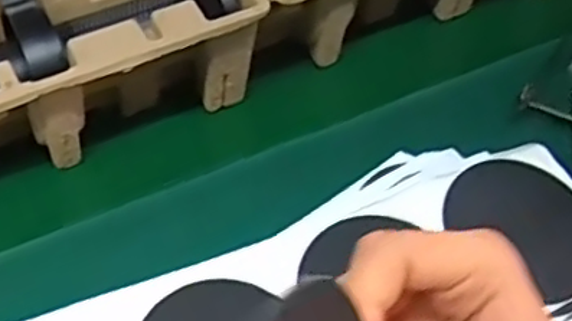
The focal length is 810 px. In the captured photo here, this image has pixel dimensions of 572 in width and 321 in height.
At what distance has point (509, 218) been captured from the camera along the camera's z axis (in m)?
0.510

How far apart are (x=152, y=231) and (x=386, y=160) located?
0.179 meters

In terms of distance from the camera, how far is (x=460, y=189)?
512 mm

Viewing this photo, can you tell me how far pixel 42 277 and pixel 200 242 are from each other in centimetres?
11.0

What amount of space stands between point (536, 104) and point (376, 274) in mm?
426

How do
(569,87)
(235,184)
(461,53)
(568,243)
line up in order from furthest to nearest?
1. (461,53)
2. (569,87)
3. (235,184)
4. (568,243)

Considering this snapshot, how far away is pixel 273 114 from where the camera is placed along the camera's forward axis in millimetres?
678

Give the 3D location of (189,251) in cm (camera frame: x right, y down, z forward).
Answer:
(-6.8, 6.3, 56.7)

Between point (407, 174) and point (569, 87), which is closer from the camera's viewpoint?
point (407, 174)

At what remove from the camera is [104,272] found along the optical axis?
21.98 inches

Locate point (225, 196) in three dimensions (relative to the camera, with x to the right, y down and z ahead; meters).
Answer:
(-0.043, 0.025, 0.574)

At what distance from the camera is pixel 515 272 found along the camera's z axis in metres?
0.263

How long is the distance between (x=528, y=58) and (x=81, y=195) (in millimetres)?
366

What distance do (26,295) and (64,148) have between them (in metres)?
0.106

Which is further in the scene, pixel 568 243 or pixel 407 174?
pixel 407 174

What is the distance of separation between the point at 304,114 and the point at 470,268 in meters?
0.440

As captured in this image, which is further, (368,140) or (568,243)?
(368,140)

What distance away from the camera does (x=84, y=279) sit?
55.7 centimetres

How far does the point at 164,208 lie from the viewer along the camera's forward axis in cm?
56.5

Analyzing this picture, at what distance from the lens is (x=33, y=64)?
0.536m

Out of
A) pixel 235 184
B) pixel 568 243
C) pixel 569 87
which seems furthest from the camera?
pixel 569 87

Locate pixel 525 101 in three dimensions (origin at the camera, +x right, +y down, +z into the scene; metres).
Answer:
(0.182, -0.046, 0.627)

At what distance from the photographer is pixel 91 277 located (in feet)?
1.828
